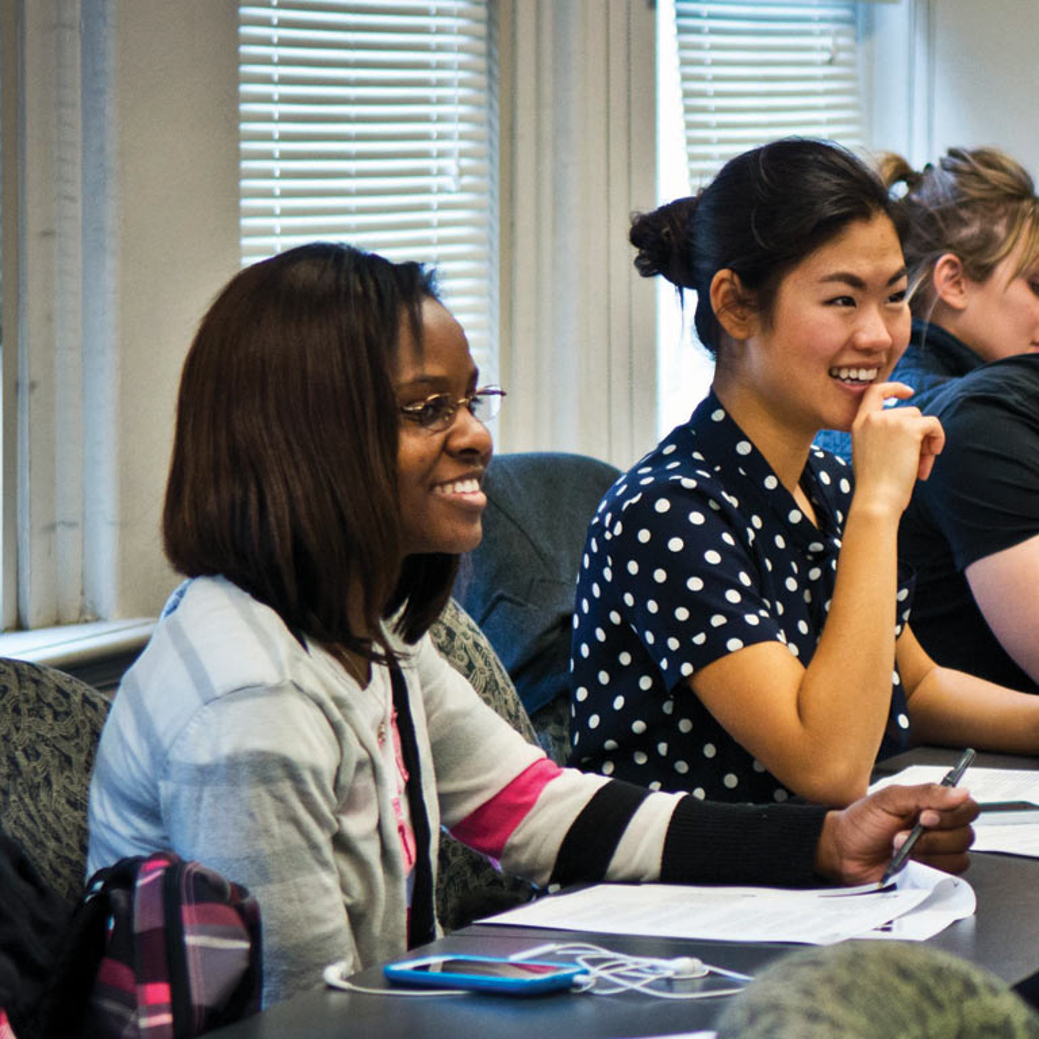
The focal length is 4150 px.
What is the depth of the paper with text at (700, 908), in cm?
305.9
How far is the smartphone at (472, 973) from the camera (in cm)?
292.5
